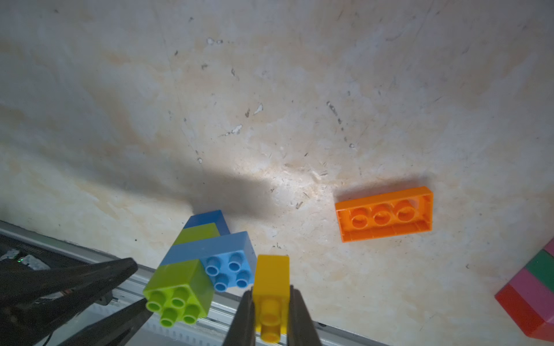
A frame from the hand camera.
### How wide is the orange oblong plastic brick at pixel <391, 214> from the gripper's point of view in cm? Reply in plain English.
Probably around 3.3 cm.

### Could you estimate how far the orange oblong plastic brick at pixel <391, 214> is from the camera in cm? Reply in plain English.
Its depth is about 14.6 cm.

